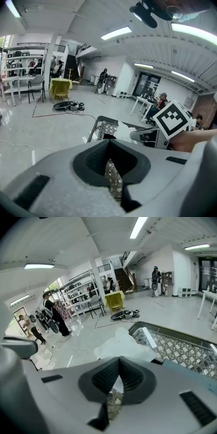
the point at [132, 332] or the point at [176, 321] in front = the point at [132, 332]
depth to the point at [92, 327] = 1.92 metres
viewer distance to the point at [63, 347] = 1.60 metres
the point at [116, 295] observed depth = 1.83 metres
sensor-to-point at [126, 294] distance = 3.20 metres
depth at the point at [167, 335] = 0.26 metres
